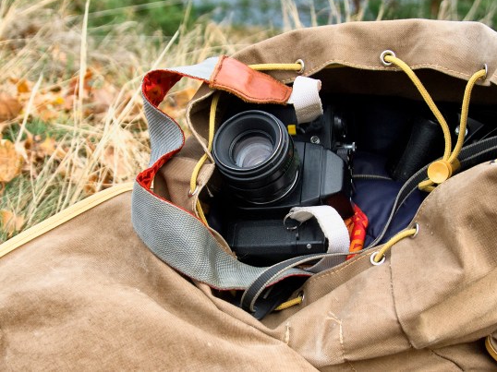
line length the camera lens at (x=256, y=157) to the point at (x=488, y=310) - 21.9 cm
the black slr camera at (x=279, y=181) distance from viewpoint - 69.9 cm
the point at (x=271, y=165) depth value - 68.2 cm
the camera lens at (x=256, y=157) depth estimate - 72.6 cm
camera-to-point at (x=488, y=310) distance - 60.3 cm
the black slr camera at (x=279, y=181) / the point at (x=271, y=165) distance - 2.1 cm
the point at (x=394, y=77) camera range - 74.9 cm
